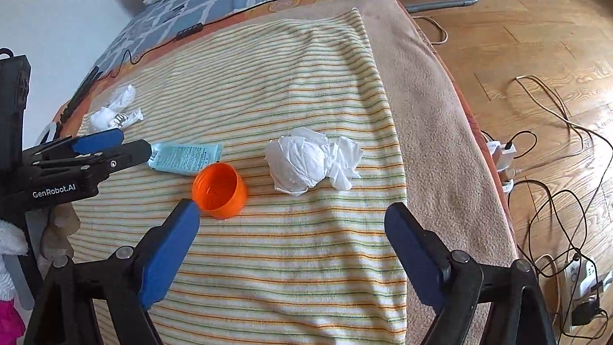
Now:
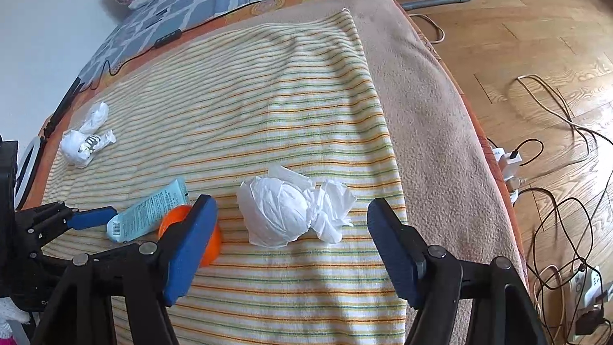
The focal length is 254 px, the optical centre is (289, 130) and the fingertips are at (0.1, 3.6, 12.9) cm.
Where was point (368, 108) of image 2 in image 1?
[373, 88]
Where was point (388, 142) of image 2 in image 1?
[388, 113]
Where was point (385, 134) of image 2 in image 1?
[386, 107]
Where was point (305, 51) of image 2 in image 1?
[320, 43]
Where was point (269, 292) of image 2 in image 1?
[289, 235]
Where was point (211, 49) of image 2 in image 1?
[235, 39]
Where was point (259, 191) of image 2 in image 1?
[286, 144]
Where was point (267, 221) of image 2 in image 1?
[292, 167]
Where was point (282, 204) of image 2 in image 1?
[305, 153]
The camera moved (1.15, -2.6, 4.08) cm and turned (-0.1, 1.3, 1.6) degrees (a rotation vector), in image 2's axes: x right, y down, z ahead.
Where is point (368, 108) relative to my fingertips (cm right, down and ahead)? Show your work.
Match in image 1: (373, 88)
Lens distortion: too large to triangulate
Depth ≈ 19.5 cm
Right of the camera ≈ 6.3 cm
Down from the camera ≈ -1.8 cm
From the fingertips = (right, down, depth) − fingertips = (6.3, -1.8, 19.5) − (0.1, 3.6, 12.9) = (6.2, -5.4, 6.6) cm
Between the fingers? no
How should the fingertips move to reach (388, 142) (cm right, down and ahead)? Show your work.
Match in image 1: (388, 113)
Lens distortion: small
Without the rotation = (388, 113) rotated by (0.1, -1.3, -1.6) degrees = (381, 110)
Disparity in y = 110 − 142 = -32 px
Pixels from centre = 110 − 130 = -20 px
Depth = (focal length × move down − pixels from centre × move ahead) / disparity = (254 × (-2.6) − (-20) × 4.08) / (-32) = (-660.4 − (-81.6)) / (-32) = -578.8 / (-32) = 18.1 cm
Right of the camera ≈ 7.4 cm
Down from the camera ≈ 0.8 cm
From the fingertips = (right, down, depth) − fingertips = (7.4, 0.8, 18.1) − (0.1, 3.6, 12.9) = (7.3, -2.8, 5.2) cm
Between the fingers? no
